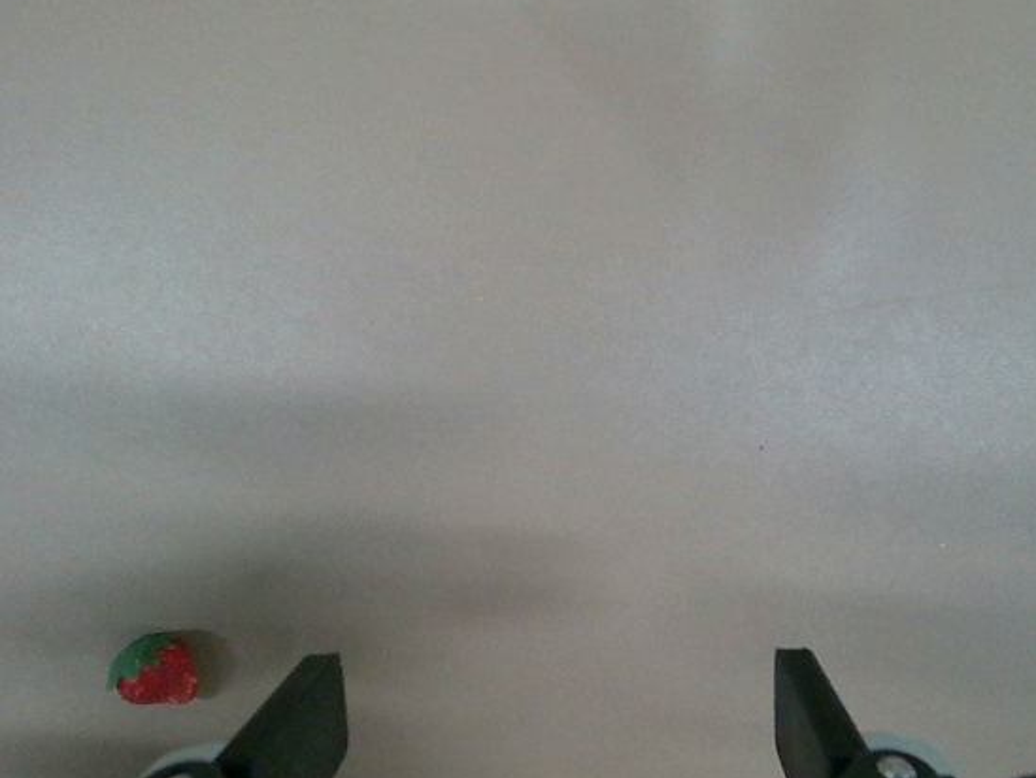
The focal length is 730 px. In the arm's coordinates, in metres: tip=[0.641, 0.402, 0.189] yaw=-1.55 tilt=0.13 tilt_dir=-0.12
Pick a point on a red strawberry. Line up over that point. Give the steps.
Red strawberry: pixel (153, 671)
Spot straight below the gripper: (575, 524)
Offset right in the picture: about -0.187 m
Offset up in the picture: about -0.057 m
Picture right, in the arm's axes = (cos(yaw), sin(yaw)) = (cos(-1.55), sin(-1.55)) = (0.021, -1.000)
Picture up, in the arm's axes = (-sin(yaw), cos(yaw)) = (1.000, 0.021)
Move = offset right * picture right + offset up * picture up = -0.187 * (0.021, -1.000) + (-0.057) * (1.000, 0.021) = (-0.061, 0.186) m
Target = tip + move = (0.641, 0.402) + (-0.061, 0.186) = (0.580, 0.588) m
Length of the move = sqrt((-0.061)^2 + 0.186^2) = 0.196 m
Lined up before the move (within 0.02 m)? 0.196 >= 0.02, so no
